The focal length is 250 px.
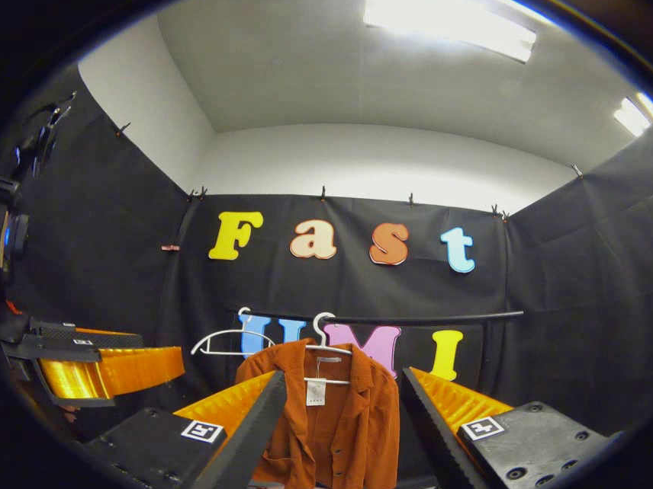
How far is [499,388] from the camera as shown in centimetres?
77.0

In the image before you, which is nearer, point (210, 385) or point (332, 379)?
point (332, 379)

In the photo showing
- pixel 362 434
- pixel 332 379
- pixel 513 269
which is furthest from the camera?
pixel 513 269

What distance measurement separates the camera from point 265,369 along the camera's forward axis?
0.488m

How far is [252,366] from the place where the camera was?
0.486 meters

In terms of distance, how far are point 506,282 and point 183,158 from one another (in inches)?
103.24

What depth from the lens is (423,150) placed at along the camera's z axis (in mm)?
1990

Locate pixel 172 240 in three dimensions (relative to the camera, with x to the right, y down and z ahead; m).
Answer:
(-0.894, -0.042, 1.208)

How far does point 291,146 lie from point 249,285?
1564 millimetres

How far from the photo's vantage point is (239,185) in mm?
1868

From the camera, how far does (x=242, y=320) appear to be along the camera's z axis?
104.6 centimetres

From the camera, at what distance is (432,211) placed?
128.4 centimetres

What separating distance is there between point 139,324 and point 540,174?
12.389 ft

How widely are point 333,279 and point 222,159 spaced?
1.772m

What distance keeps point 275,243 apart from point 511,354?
1.376 meters

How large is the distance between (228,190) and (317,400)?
72.25 inches

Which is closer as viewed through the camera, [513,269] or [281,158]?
[513,269]

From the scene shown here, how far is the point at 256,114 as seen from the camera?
212.4 centimetres

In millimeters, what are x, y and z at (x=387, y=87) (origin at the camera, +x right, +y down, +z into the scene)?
(514, -1634, 1736)

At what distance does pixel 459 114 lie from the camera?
6.114 feet

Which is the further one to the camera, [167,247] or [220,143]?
[220,143]

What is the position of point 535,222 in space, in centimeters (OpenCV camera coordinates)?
(119.5, -17.5, 101.5)

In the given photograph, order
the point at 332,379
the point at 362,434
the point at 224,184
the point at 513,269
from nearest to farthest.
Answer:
the point at 362,434
the point at 332,379
the point at 513,269
the point at 224,184
